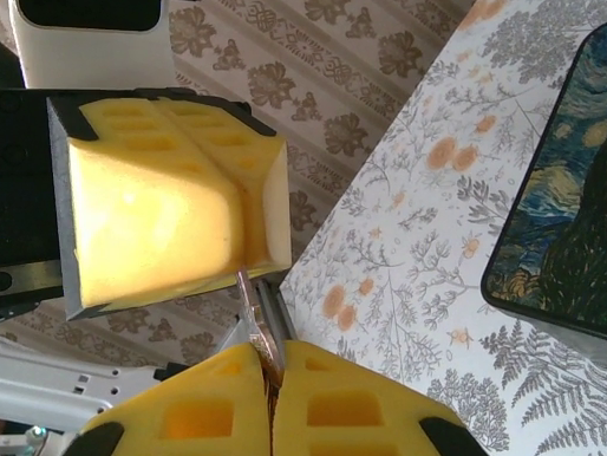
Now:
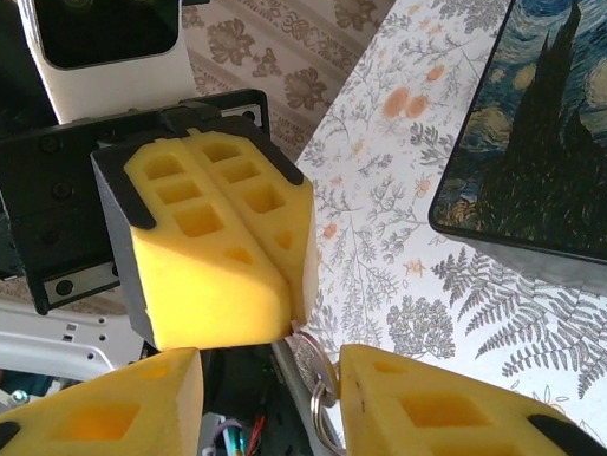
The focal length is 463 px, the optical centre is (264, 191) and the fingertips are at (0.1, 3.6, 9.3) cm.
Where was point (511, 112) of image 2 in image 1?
[582, 173]
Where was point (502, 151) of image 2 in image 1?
[571, 218]
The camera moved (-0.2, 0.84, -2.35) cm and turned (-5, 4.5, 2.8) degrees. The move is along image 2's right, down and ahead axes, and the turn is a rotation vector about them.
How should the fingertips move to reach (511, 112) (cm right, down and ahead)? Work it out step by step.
Match in image 1: (582, 173)
Lens distortion: small
Without the rotation = (582, 173) rotated by (5, -4.5, -2.8) degrees = (531, 120)
Shift in x = 531 - 511 = 20 px
Pixels from centre = 531 - 264 = 267 px
Depth = (focal length × move right - pixels from centre × move ahead) / shift = (463 × (-0.2) - 267 × (-2.35)) / 20 = (-92.6 - (-627.45)) / 20 = 534.85 / 20 = 26.7 cm
Right of the camera ≈ 14.4 cm
Down from the camera ≈ -4.6 cm
From the fingertips = (right, down, depth) - fingertips = (14.4, -4.6, 26.7) - (0.1, 3.6, 9.3) = (14.3, -8.2, 17.4) cm
Would the fingertips close on that exact spot? no
